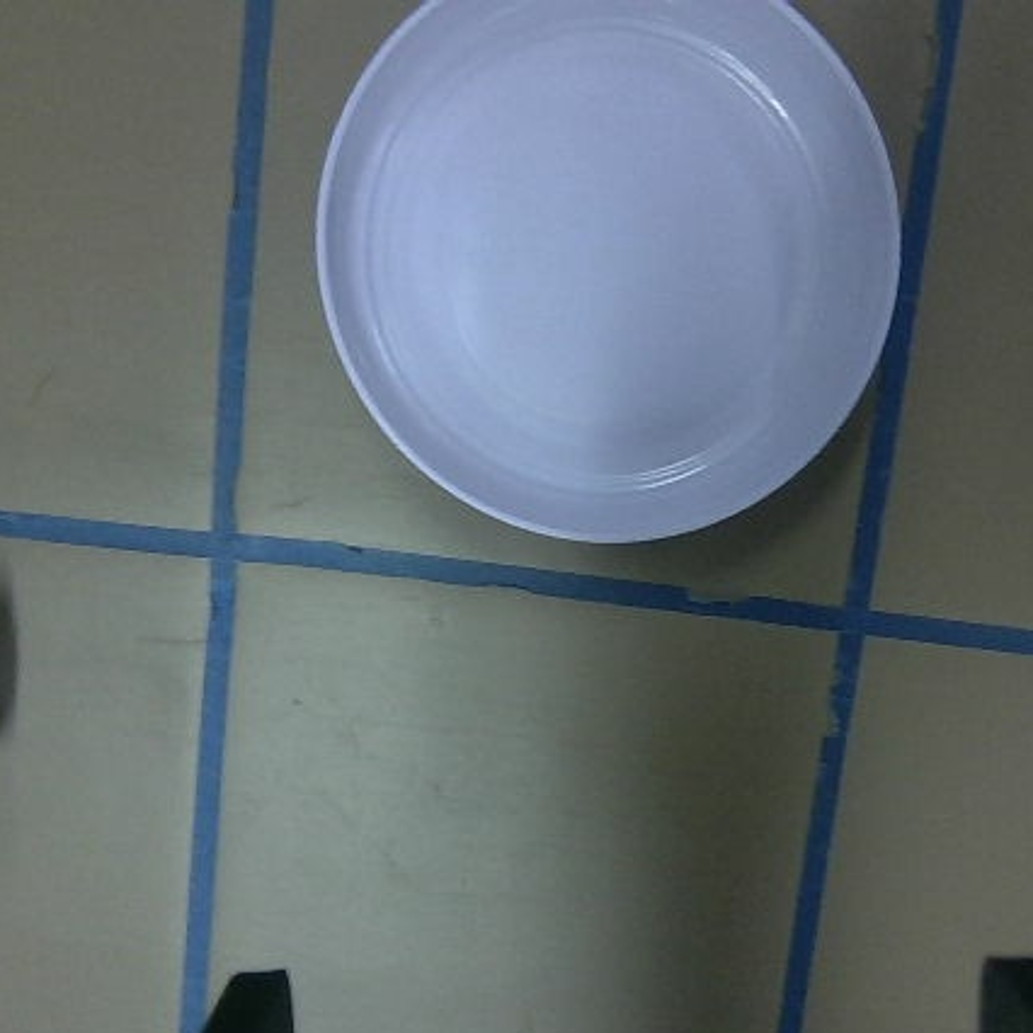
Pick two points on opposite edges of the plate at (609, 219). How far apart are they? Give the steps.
Physical span ~ 20.1 cm
Edge pixels: (318, 271), (895, 271)
Span in the image = 895 - 318 = 577 px
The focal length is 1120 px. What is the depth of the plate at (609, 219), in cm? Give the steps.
Distance = focal length * physical span / span in the image = 1120 * 20.1 / 577 = 39.0 cm
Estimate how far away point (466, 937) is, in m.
0.457
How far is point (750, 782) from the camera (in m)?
0.448
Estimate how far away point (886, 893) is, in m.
0.456
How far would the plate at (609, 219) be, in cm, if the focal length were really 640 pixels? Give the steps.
Distance = focal length * physical span / span in the image = 640 * 20.1 / 577 = 22.3 cm
